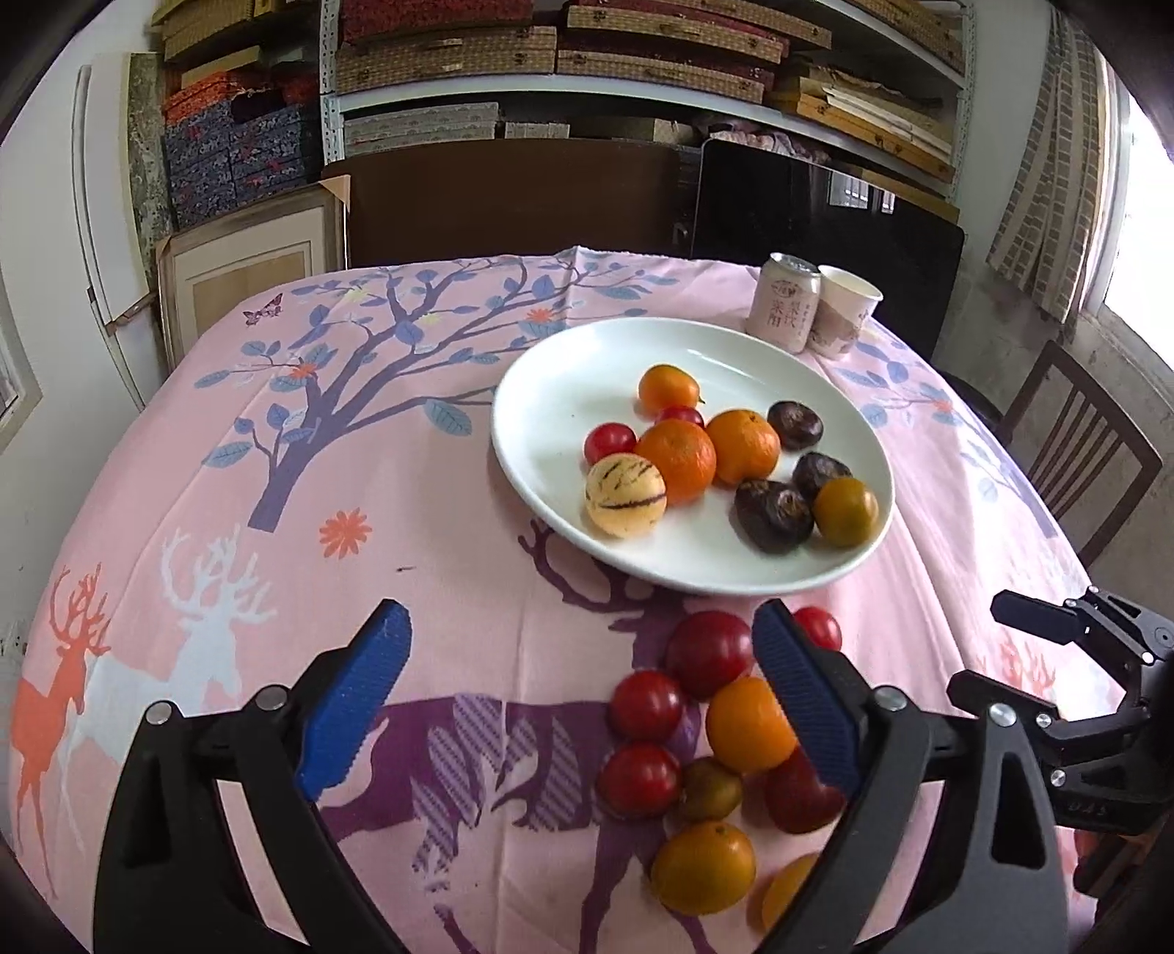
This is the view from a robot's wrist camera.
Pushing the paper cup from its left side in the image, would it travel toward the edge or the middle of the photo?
the edge
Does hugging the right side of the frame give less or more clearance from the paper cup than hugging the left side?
less
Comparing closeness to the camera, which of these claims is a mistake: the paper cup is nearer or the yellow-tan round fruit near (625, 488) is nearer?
the paper cup is nearer
